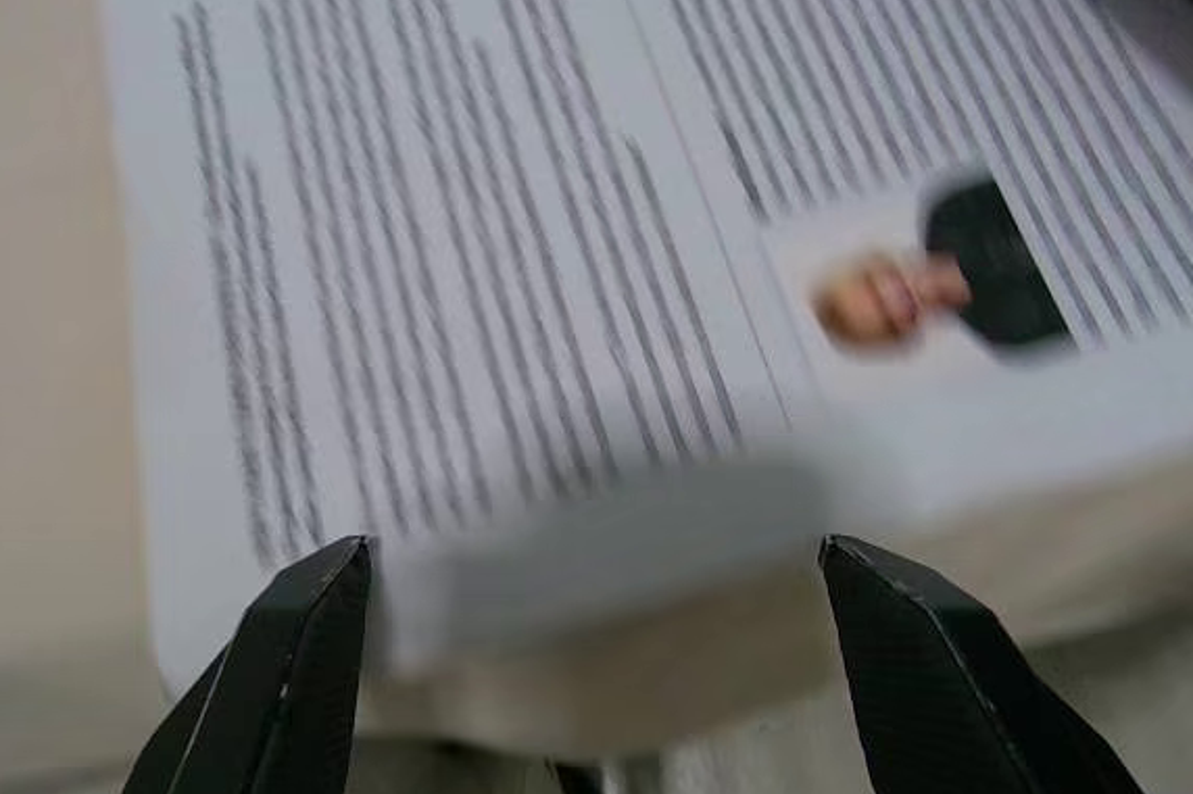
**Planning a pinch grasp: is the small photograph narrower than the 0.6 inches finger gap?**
no

